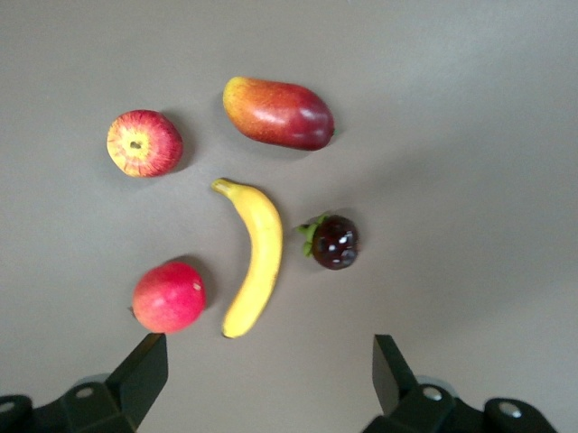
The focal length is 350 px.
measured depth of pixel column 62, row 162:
15.8 inches
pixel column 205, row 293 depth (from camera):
17.2 inches
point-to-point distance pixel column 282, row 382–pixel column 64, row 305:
11.6 inches
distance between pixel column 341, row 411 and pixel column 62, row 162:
18.6 inches
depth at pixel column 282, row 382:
18.2 inches
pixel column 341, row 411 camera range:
18.7 inches
